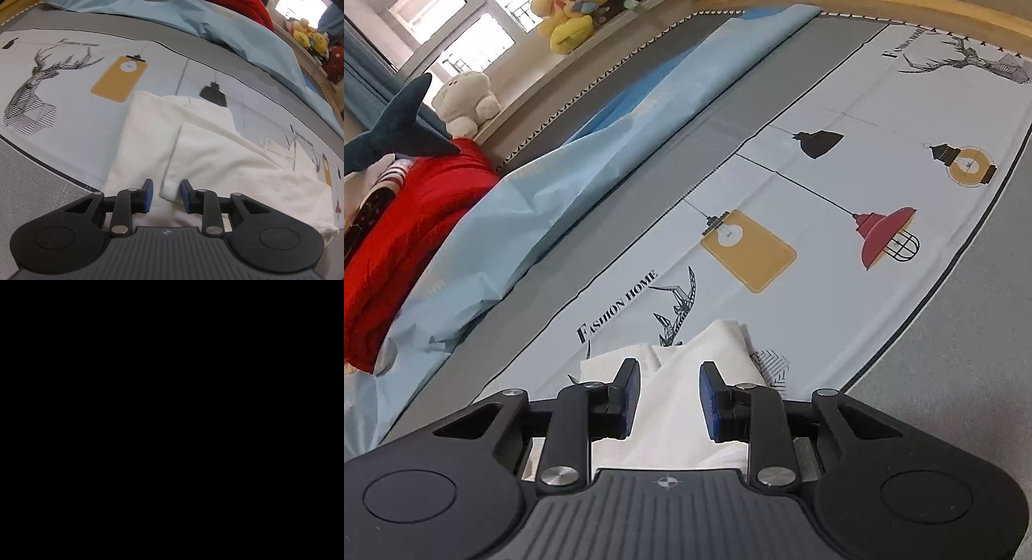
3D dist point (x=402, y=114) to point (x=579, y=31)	61 centimeters
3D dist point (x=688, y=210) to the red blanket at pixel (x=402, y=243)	54 centimeters
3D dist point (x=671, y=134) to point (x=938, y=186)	43 centimeters
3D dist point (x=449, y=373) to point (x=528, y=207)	34 centimeters
